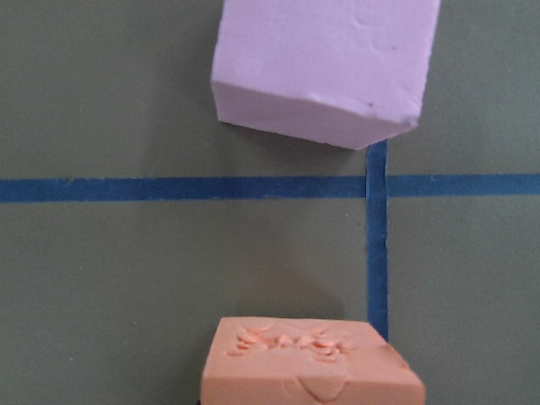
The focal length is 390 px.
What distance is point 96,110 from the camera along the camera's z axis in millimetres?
162

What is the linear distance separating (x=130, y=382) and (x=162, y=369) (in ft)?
0.047

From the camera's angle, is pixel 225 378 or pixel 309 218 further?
pixel 309 218

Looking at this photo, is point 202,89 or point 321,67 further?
point 202,89

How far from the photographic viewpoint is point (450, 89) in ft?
0.579

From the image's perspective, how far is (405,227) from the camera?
0.578 feet

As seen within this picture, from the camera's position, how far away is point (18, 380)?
162 millimetres

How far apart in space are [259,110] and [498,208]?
123mm

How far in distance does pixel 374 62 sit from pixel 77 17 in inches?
4.90

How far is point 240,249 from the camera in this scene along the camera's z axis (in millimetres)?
169

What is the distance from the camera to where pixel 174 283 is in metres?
0.167

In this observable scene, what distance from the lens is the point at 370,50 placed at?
0.372 ft

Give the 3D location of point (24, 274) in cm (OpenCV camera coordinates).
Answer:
(-10.1, 2.9, 16.1)

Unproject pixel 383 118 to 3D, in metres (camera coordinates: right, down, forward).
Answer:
(0.033, -0.025, 0.115)

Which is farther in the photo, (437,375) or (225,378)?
(437,375)

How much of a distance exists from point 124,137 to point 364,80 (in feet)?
0.333

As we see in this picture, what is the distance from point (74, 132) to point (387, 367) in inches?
5.76

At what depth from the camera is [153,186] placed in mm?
165

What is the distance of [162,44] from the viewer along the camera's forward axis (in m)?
0.164

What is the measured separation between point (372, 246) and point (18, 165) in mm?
153

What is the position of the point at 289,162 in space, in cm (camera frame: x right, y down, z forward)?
(0.9, -1.8, 17.0)
